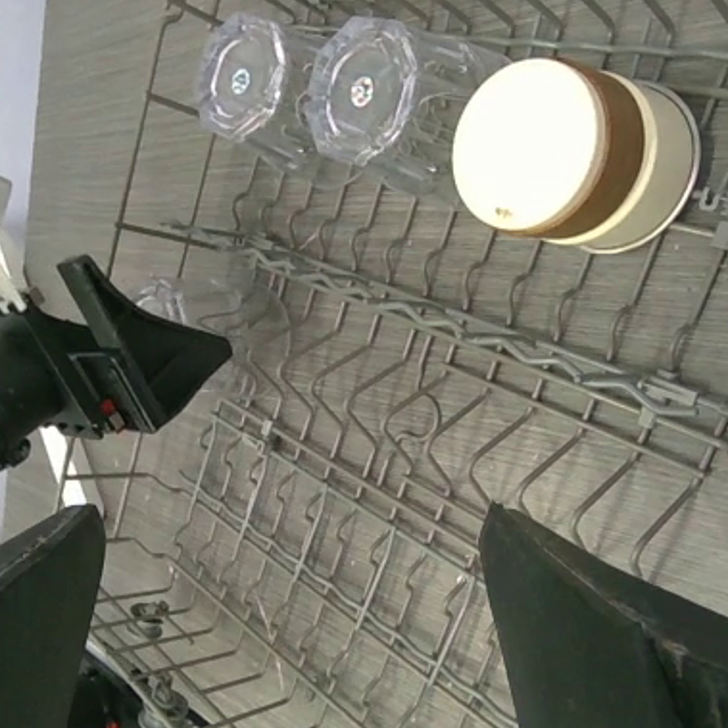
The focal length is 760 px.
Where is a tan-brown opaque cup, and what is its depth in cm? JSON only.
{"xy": [573, 154], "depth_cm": 28.0}
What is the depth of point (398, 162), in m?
0.356
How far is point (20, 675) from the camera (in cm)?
10.6
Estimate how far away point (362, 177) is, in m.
0.472
